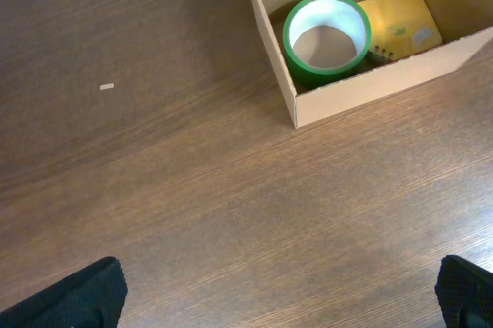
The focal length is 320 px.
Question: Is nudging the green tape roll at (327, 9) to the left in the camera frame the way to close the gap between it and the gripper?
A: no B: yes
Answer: B: yes

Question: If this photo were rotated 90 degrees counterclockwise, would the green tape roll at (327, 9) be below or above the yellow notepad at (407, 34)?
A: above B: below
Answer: B: below

